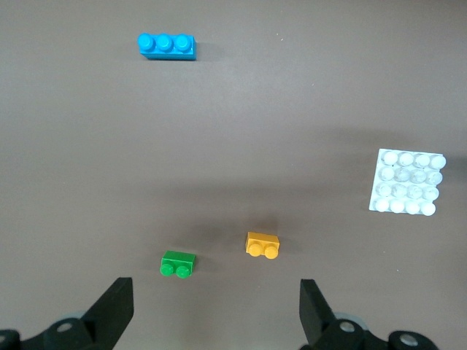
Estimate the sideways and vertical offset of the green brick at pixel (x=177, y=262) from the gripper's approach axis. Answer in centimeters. 10.6 cm left, then 14.1 cm down
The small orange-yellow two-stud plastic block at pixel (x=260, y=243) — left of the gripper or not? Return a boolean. false
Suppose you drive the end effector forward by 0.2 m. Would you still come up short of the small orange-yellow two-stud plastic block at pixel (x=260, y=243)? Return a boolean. true
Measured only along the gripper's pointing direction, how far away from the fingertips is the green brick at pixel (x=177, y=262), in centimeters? 38.8 cm
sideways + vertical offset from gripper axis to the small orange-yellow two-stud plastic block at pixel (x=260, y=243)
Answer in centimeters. 5.8 cm right, then 10.2 cm down
